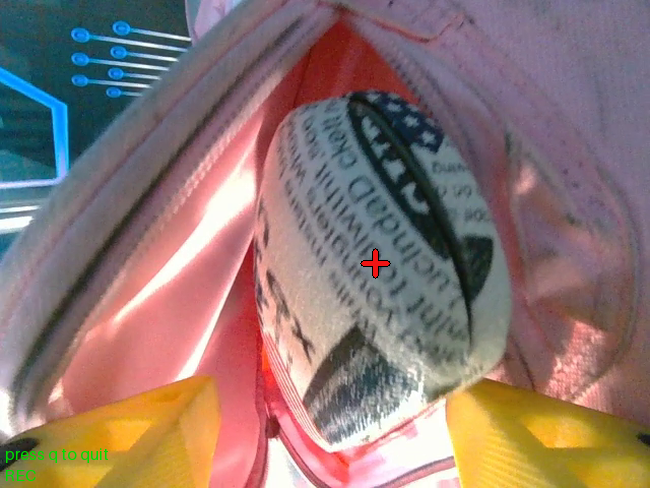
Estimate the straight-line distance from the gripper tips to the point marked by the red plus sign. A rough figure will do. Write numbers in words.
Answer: Thirty-eight millimetres.
